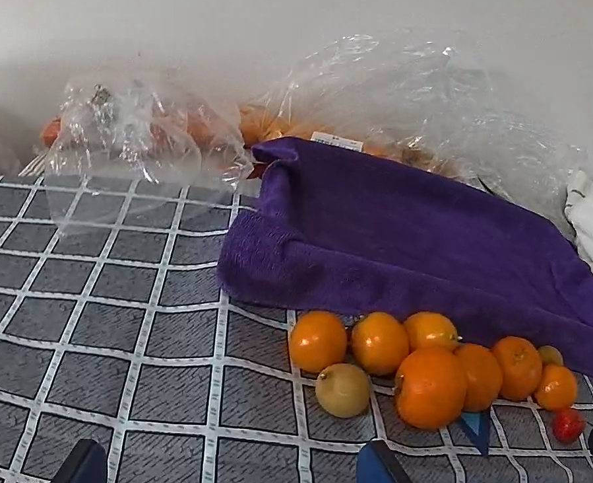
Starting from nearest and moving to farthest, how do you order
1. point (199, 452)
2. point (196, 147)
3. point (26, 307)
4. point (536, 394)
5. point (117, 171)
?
point (199, 452)
point (26, 307)
point (536, 394)
point (117, 171)
point (196, 147)

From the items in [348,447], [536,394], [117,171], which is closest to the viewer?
[348,447]

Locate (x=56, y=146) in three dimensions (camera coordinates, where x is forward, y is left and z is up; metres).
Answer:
(0.298, 0.197, 0.092)

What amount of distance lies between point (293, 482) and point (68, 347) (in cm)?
13.3

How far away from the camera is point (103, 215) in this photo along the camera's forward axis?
10.93 inches

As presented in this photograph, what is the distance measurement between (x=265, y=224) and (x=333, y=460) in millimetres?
135

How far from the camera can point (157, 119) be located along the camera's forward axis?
1.148 feet

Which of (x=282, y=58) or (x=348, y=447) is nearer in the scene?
(x=348, y=447)

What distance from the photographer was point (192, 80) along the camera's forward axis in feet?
1.60

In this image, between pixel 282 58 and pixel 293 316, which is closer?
pixel 293 316

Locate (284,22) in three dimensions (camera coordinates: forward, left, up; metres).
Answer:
(0.462, 0.004, 0.279)

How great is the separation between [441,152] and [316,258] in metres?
0.32

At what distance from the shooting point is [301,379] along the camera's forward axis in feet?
0.66

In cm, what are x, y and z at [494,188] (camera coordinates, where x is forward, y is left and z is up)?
(45.7, -24.3, 7.6)

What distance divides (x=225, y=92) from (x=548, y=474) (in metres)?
0.51

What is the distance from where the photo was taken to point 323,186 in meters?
0.39

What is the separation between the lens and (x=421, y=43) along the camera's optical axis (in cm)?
40.0

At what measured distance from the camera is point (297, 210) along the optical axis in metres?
0.33

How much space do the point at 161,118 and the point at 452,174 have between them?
0.32m

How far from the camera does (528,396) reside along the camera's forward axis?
0.715 feet

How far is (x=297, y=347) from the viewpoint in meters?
0.20

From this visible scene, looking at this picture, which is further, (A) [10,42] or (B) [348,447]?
(A) [10,42]

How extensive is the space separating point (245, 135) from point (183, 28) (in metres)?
0.17
